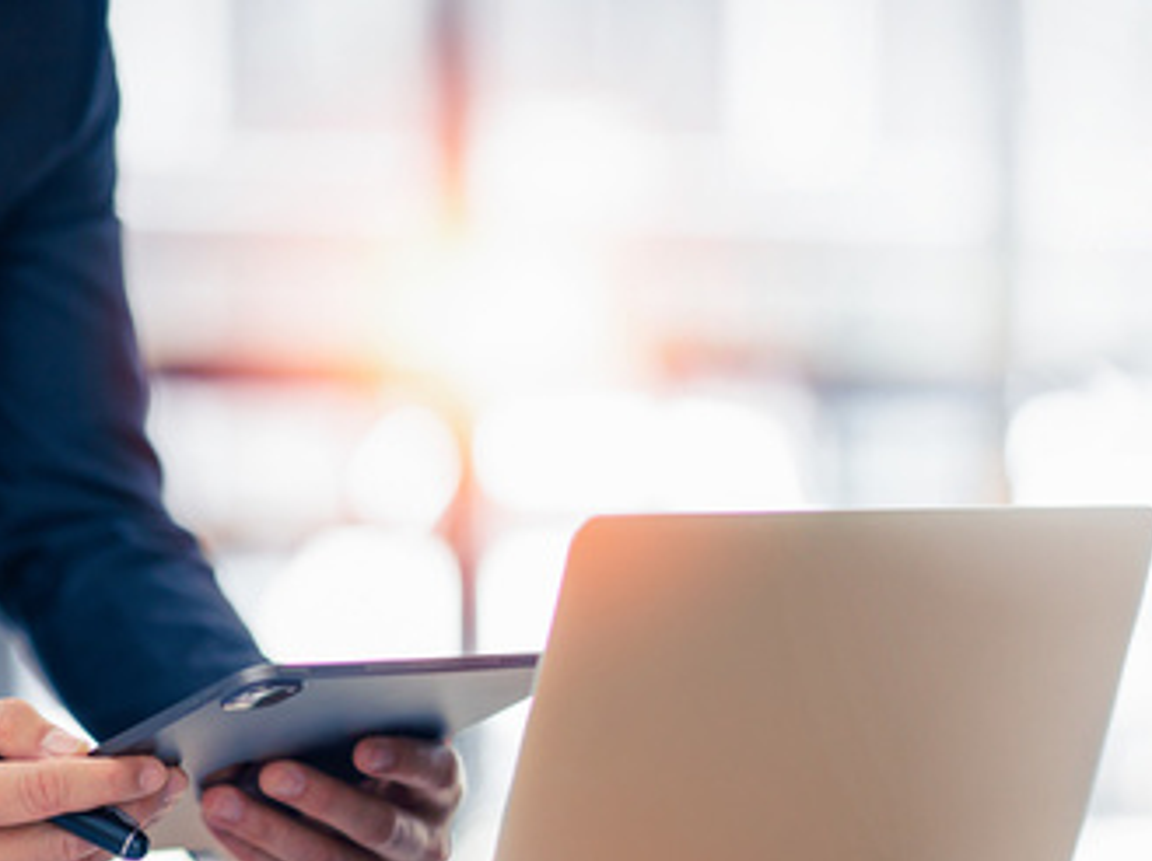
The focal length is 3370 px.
camera to the tablet distance pls
Measure in m. Answer in JSON.
Answer:
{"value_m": 1.26}
So is the laptop further from the camera than 0.8m, would you say? Answer in JSON.
Answer:
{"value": true}
Quick one: depth of the point at 758,547 (m)? Answer in JSON.
Answer:
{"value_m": 1.18}
